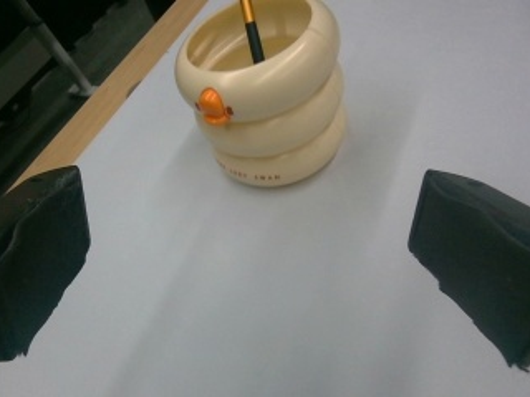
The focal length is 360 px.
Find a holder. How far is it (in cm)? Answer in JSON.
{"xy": [262, 100], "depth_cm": 19.8}
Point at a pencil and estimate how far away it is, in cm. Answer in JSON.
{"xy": [249, 28], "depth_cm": 23.7}
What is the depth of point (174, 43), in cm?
44.9
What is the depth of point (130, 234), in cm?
29.0
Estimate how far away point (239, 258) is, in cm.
24.3
